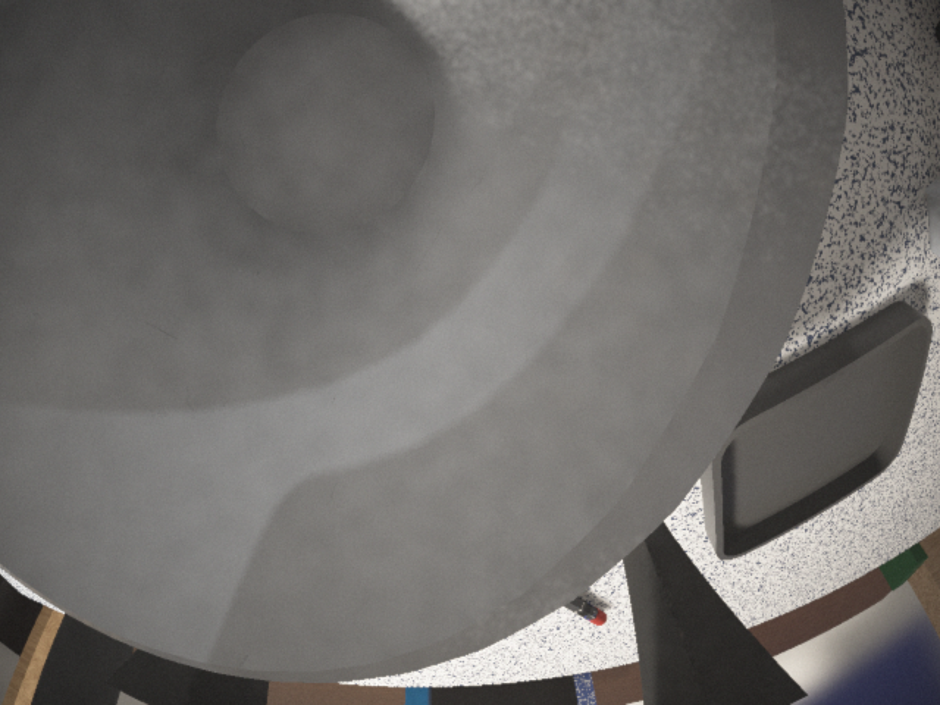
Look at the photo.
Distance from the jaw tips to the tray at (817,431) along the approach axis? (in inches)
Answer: 1.1 inches
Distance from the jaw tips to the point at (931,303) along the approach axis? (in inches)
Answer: 1.4 inches
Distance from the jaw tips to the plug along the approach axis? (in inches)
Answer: 1.1 inches
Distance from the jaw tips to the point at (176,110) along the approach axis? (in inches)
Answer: 0.4 inches
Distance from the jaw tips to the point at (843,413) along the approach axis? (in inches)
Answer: 1.1 inches
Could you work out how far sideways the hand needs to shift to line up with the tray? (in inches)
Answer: Right by 6.5 inches
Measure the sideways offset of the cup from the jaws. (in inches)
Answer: Left by 0.8 inches
